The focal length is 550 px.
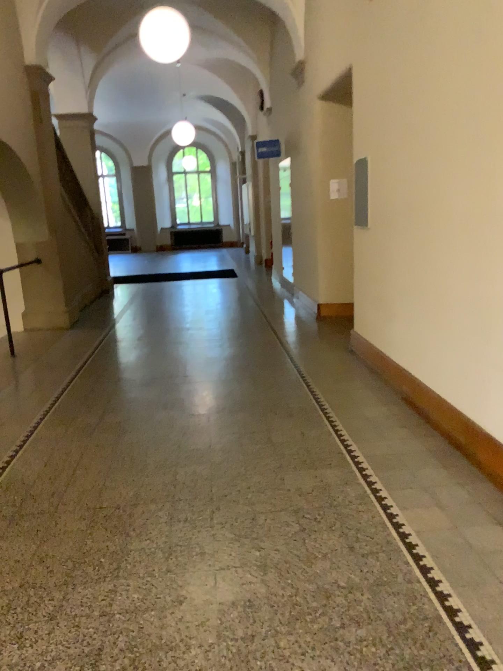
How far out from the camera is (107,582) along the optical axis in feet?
7.33

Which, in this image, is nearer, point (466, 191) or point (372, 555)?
point (372, 555)

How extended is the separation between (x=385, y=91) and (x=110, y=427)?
3239 millimetres

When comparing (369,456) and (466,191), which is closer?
(466,191)

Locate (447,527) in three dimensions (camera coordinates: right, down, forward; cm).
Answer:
(90, 90, 251)

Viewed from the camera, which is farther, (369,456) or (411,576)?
(369,456)

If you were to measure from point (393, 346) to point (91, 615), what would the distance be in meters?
3.03

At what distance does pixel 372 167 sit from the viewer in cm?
469

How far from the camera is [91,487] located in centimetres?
303

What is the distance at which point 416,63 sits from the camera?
11.7 ft

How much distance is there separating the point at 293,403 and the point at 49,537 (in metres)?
2.07

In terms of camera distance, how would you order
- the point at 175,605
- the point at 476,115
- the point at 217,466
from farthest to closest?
1. the point at 217,466
2. the point at 476,115
3. the point at 175,605

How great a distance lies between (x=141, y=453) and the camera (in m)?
3.44

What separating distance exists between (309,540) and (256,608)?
1.57ft

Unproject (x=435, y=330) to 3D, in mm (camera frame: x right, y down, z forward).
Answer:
(1194, 14, 3564)

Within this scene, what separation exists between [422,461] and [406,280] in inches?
56.1

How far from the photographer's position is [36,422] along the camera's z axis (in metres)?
4.00

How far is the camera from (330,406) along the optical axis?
4059 millimetres

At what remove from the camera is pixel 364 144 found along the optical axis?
4.96m

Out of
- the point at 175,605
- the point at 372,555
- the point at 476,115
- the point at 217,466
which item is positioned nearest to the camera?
the point at 175,605

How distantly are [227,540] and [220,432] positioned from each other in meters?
1.24

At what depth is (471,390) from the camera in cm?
309

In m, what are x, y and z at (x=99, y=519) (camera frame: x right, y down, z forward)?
(-0.74, 0.94, 2.70)
